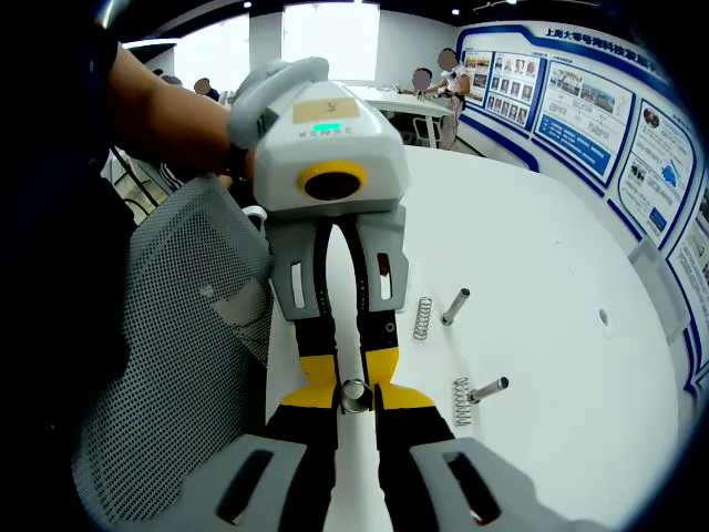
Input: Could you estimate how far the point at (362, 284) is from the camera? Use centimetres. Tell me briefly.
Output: Depth: 13.8 cm.
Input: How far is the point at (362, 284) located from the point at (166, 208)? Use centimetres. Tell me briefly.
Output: Just about 20.6 cm.
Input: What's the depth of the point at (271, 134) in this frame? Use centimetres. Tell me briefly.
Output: Looks like 7.0 cm.
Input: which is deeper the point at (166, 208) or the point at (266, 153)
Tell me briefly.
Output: The point at (166, 208) is further away.
